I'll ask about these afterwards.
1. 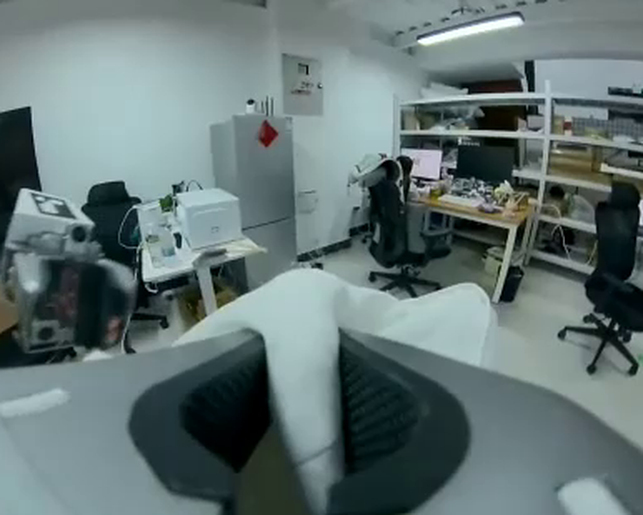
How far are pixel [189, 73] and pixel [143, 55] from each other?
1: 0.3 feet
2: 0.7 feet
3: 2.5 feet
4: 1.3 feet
4
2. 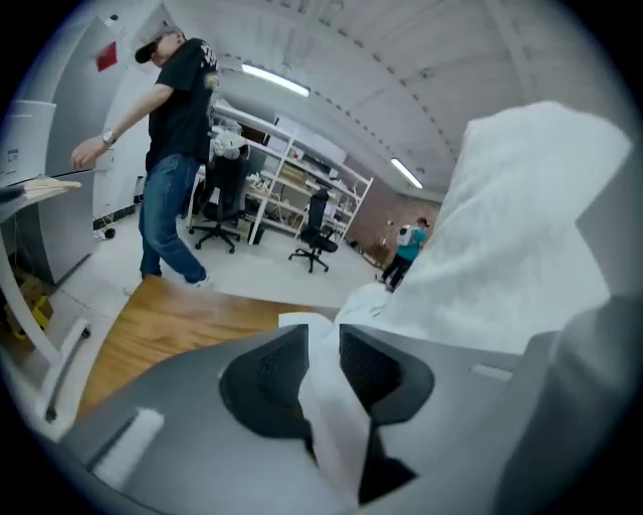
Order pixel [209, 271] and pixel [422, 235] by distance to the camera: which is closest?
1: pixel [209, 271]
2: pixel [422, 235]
1
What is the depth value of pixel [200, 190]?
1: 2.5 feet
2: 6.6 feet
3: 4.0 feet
3
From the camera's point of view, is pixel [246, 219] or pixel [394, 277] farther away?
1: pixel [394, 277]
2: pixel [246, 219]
1
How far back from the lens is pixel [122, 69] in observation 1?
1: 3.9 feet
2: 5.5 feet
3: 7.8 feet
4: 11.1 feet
1
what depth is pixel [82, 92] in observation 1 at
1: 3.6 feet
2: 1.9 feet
1
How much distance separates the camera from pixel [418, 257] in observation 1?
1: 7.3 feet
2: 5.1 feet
2
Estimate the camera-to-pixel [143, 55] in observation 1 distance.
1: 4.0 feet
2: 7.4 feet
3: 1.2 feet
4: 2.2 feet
1
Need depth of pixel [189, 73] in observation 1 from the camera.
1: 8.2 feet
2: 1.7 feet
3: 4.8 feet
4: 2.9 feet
3
